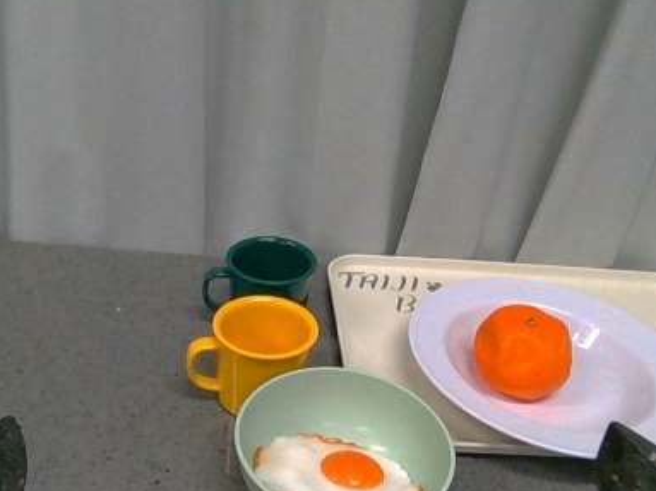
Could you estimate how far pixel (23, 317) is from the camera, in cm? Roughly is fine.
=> The depth is 59 cm.
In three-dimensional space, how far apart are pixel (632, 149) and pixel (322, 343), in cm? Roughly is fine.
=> It comes to 34 cm.
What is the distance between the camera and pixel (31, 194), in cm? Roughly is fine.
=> Looks like 68 cm.
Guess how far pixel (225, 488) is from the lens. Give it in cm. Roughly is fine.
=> Its depth is about 44 cm.
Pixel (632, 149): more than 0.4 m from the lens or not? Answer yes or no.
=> Yes
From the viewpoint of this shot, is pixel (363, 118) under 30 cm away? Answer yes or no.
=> No
